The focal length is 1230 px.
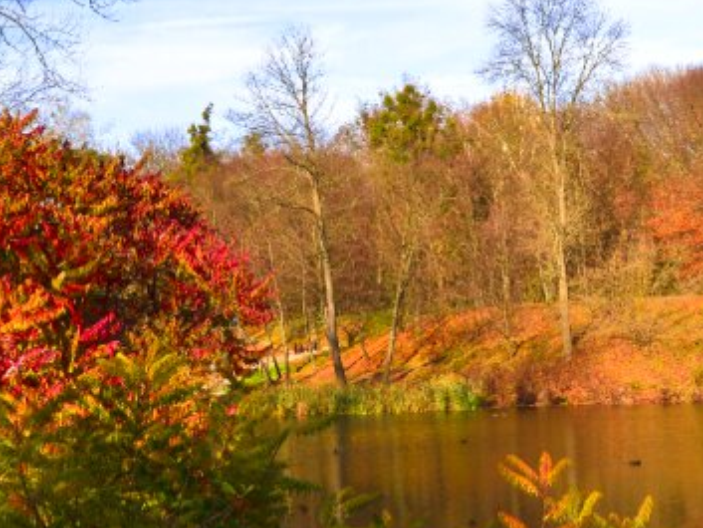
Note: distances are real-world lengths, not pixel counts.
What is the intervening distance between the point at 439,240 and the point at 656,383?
10.3 meters

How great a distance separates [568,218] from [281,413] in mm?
27315

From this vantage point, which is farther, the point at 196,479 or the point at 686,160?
the point at 686,160

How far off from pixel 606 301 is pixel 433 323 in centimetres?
650

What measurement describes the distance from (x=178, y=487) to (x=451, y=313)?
3196 centimetres

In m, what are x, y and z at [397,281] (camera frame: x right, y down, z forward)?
(1.36, 0.52, 35.45)

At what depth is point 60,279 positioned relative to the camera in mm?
6578

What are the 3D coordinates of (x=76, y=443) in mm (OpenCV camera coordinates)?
(-1185, 787, 5556)

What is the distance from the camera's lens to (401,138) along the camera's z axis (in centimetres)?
3873

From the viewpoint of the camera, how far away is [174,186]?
8491 millimetres

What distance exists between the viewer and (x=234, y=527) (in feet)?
20.7

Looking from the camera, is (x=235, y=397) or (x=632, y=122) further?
(x=632, y=122)

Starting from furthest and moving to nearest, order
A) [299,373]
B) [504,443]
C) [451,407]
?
[299,373], [451,407], [504,443]

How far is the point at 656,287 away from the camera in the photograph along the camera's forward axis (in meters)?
37.2

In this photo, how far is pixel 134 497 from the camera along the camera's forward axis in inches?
226

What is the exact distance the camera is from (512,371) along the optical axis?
30.4 m

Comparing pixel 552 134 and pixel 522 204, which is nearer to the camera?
pixel 552 134

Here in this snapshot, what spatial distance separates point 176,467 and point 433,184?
34.0m

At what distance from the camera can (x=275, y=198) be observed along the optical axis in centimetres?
3251

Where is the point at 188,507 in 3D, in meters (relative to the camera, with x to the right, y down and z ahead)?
(-0.75, 1.14, 5.89)

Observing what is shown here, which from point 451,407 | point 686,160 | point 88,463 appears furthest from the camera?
point 686,160

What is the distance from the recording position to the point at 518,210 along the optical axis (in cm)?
3922

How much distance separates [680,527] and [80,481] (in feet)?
25.9
